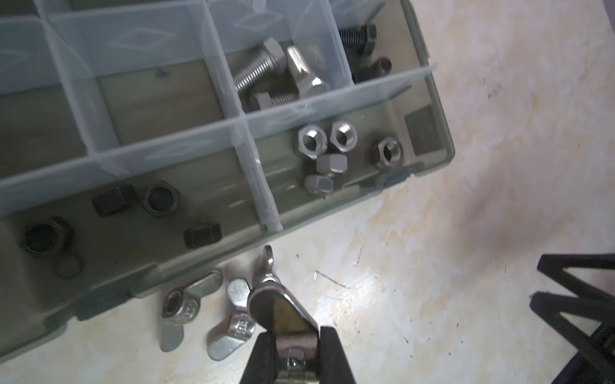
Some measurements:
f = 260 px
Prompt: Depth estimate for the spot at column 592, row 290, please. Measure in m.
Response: about 0.228 meters

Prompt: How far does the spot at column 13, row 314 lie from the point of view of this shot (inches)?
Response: about 5.4 inches

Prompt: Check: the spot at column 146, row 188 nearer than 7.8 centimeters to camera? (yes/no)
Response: no

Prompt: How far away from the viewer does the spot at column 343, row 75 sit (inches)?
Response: about 6.8 inches

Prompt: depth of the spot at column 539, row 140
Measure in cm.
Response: about 32.8 centimeters

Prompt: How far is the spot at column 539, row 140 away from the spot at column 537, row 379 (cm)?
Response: about 24.9 centimeters

